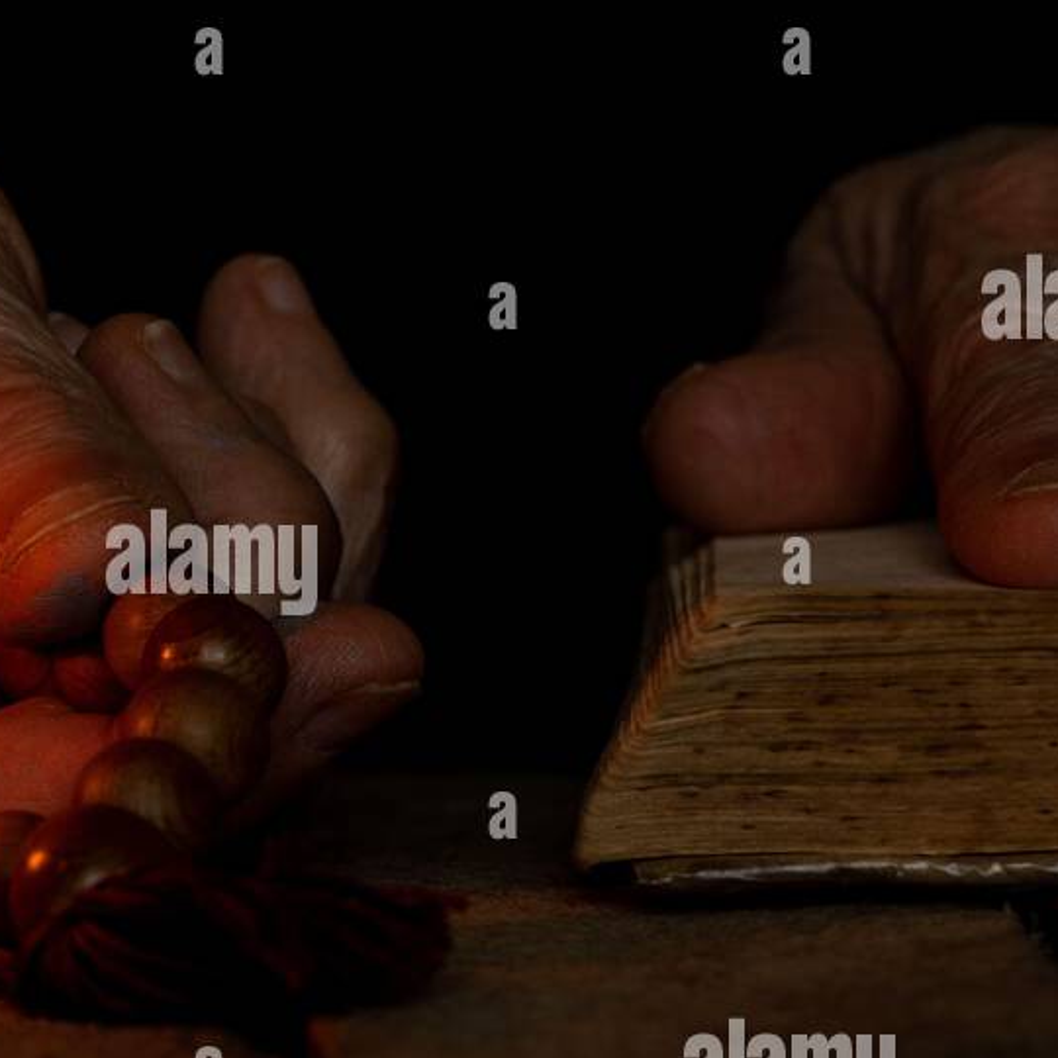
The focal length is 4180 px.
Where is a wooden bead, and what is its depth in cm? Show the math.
Pixel: (81, 861)
Edge pixels: (8, 904), (153, 825)
Size in pixels = sqrt((153 - 8)**2 + (904 - 825)**2) = 165 px
True size ~ 1.9 cm
Distance from the camera = focal length * true size / size in pixels = 4180 * 1.9 / 165 = 48.1 cm
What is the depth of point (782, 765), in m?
0.528
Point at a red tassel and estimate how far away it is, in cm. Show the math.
Pixel: (234, 947)
Edge pixels: (24, 957), (447, 937)
Size in pixels = sqrt((447 - 24)**2 + (957 - 937)**2) = 423 px
True size ~ 4.9 cm
Distance from the camera = focal length * true size / size in pixels = 4180 * 4.9 / 423 = 48.4 cm
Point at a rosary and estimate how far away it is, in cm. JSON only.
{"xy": [6, 870], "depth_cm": 50.0}
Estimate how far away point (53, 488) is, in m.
0.518
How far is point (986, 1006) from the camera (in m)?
0.482
